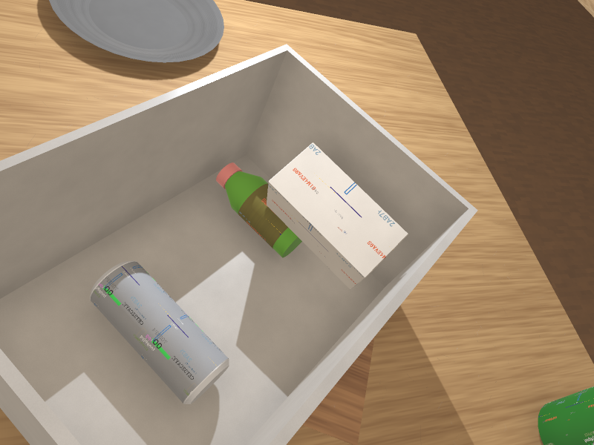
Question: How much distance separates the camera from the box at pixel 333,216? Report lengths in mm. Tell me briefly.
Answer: Estimated at 464 mm.

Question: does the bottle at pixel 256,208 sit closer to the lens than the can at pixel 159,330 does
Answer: no

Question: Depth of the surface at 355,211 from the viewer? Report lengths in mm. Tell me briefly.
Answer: About 468 mm from the camera.

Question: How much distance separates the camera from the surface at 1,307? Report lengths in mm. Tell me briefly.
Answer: Looks like 431 mm.

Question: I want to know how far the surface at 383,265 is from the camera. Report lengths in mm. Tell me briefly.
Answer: Roughly 576 mm.

